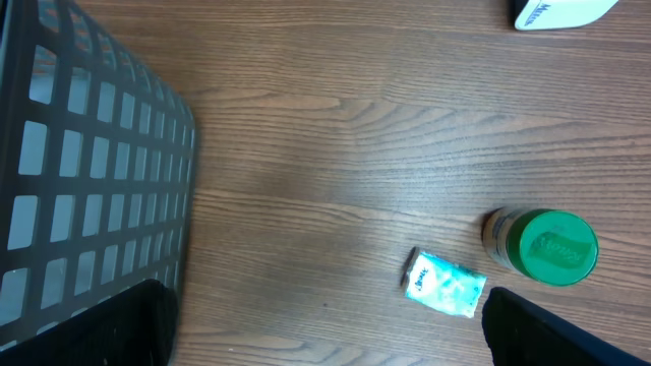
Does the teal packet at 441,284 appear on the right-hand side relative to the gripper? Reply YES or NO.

YES

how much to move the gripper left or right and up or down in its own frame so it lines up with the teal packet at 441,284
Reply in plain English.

In gripper coordinates, pointing the fingers straight at the teal packet at 441,284 calls for a shift of 0.120 meters to the right and 0.172 meters down.

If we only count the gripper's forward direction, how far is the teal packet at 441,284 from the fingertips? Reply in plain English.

Along the gripper's pointing direction, the teal packet at 441,284 lies ahead of the fingertips by 0.192 meters.

